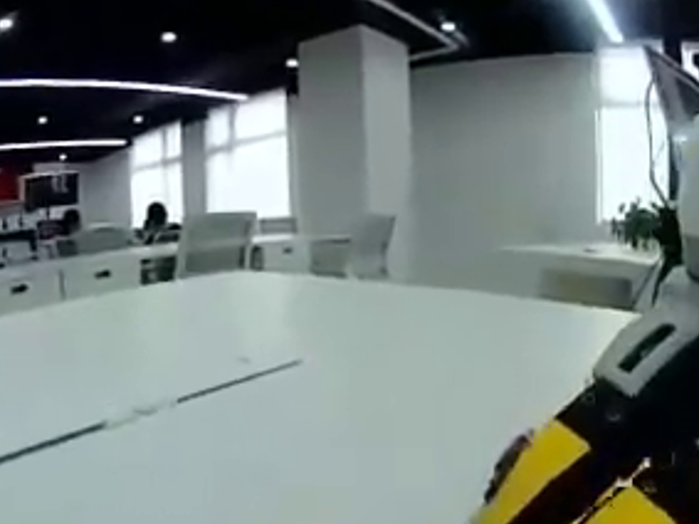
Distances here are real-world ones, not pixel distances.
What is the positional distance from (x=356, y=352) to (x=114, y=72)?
5.56 meters

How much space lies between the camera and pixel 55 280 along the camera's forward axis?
6.630 feet

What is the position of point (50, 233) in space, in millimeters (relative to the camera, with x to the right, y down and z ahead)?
(-2816, -402, 4422)

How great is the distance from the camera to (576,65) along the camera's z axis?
449.9 centimetres

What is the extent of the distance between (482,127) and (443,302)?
481.8 cm

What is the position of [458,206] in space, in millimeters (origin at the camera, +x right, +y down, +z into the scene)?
(1105, -593, 5271)

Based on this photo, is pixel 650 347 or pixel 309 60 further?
pixel 309 60

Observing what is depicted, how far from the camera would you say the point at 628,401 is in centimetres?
14.3

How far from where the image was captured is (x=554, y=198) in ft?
15.39

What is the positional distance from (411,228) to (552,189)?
142.0cm

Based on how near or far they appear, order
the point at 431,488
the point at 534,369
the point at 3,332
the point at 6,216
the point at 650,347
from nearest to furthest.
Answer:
the point at 650,347
the point at 431,488
the point at 534,369
the point at 3,332
the point at 6,216

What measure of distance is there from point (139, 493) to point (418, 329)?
0.35m

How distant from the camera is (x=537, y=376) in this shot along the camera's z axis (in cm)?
35.2

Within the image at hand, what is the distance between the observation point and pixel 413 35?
4697 millimetres

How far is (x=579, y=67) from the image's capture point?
4.49 meters

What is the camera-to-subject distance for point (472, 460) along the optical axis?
0.23 metres

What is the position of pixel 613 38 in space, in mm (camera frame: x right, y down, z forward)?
(2237, -2037, 3789)

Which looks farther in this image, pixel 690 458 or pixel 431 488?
pixel 431 488

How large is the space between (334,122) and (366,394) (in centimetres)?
435.9

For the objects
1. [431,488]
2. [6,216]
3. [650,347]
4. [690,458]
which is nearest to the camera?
[690,458]

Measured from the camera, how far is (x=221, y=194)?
6146mm

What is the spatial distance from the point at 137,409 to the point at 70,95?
614.4 cm

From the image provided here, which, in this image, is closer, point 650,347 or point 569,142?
point 650,347
